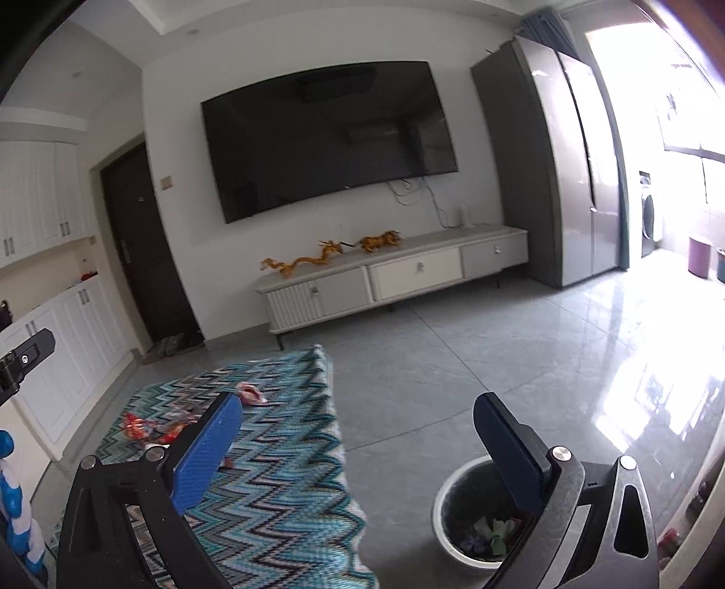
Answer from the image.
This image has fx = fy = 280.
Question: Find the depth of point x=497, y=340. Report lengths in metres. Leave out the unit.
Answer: 1.25

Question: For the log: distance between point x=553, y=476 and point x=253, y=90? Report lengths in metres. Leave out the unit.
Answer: 1.99

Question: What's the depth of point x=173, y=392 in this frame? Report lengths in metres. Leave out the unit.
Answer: 0.54

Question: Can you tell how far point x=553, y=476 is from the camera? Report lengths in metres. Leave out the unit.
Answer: 0.06

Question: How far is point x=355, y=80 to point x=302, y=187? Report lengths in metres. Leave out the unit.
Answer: 0.82

